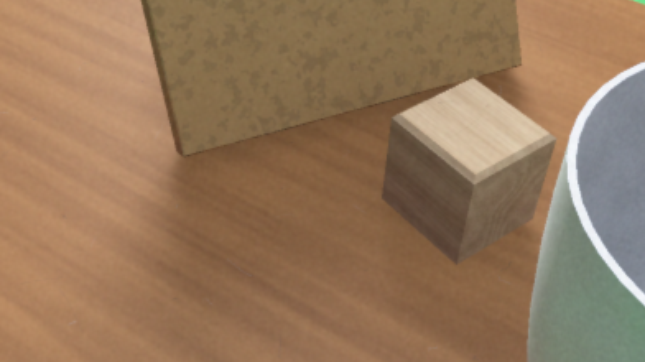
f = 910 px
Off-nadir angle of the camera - 46°
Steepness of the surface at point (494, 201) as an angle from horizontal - 90°
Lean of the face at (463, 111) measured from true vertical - 90°
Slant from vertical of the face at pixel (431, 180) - 0°
